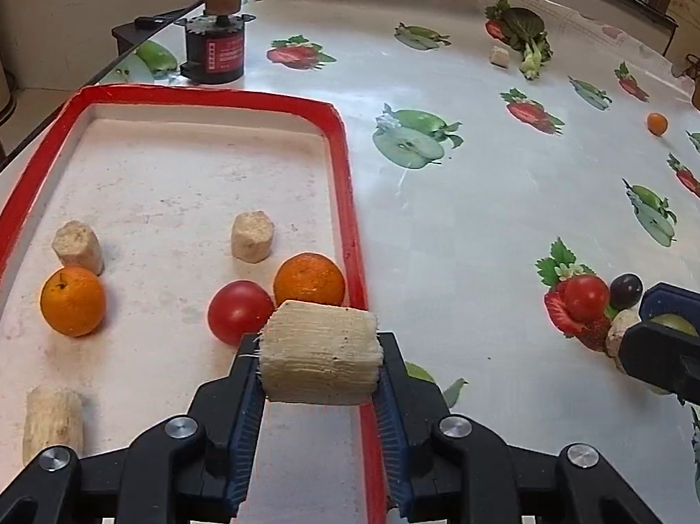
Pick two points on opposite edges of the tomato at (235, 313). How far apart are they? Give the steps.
Real size ≈ 3.2 cm
Opposite edges: (214, 335), (262, 287)
Size in the image = √((262 − 214)² + (335 − 287)²) = 68 px
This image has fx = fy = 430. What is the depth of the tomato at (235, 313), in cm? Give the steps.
Distance = focal length × real size ÷ size in the image = 430 × 3.2 ÷ 68 = 20.2 cm
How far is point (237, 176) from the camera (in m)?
0.291
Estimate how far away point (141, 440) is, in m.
0.074
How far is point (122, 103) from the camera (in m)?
0.305
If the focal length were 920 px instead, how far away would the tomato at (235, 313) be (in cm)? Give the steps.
Distance = focal length × real size ÷ size in the image = 920 × 3.2 ÷ 68 = 43.3 cm
